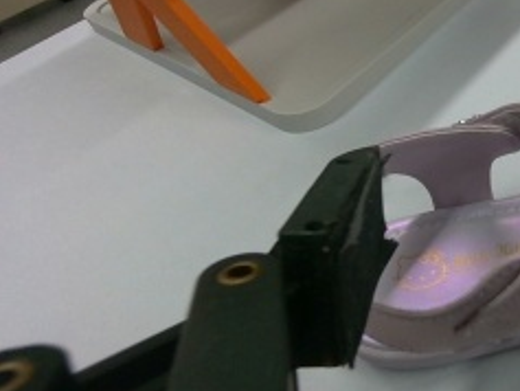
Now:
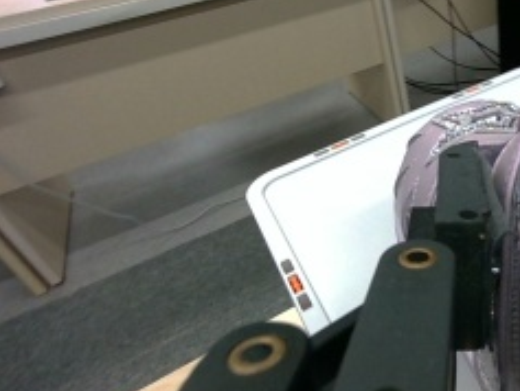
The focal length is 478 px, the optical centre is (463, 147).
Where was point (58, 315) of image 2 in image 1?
out of view
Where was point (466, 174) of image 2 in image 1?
on the gripper
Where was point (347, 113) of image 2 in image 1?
hidden
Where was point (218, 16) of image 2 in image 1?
out of view
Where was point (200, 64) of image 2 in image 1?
out of view
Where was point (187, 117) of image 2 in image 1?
out of view
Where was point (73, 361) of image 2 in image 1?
out of view
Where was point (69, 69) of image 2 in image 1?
out of view
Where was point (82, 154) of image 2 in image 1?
out of view
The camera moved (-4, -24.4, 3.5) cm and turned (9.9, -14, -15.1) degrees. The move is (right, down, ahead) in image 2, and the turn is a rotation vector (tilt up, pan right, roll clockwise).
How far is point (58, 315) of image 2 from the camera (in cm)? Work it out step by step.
Same point in image 1: out of view, so can't triangulate
Depth ≈ 129.6 cm
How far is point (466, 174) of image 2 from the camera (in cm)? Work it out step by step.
Same point in image 1: it moves with the camera, so can't triangulate
Depth ≈ 9.8 cm
